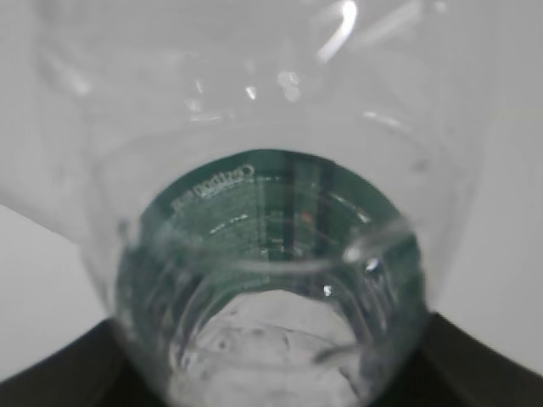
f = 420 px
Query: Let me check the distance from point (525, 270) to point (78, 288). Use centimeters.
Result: 39.9 cm
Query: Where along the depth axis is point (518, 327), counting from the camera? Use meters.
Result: 0.378 m
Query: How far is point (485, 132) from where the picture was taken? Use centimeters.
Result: 34.2 cm
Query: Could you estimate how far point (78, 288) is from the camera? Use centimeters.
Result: 38.5 cm
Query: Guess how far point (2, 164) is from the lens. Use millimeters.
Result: 441 mm
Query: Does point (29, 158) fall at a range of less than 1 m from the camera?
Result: yes
